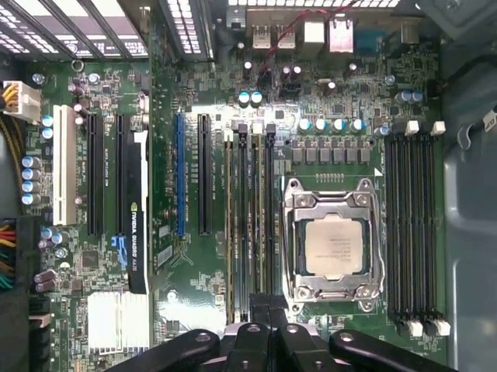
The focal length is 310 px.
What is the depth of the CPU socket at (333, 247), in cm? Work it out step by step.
True size ≈ 8.2 cm
Edges: (333, 191), (333, 301)
Size in the image = 301 - 191 = 110 px
Distance = focal length * true size / size in the image = 310 * 8.2 / 110 = 23.1 cm
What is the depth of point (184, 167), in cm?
23.4
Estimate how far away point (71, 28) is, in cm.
19.0
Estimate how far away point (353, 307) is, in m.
0.235
